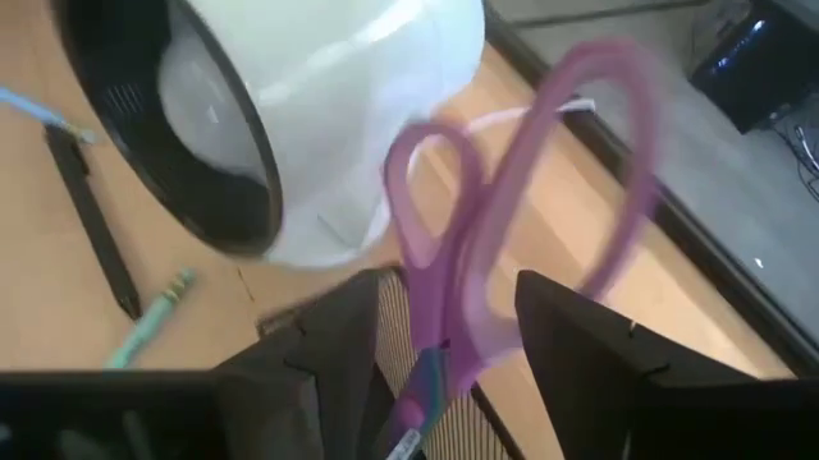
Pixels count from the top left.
What's the left-right and up-down distance between where the gripper is pointing and the purple-handled scissors located at (493,224)? Right 1.3cm, up 1.8cm
gripper pushed 2cm where it points... still short of the purple-handled scissors located at (493,224)? Yes or no? No
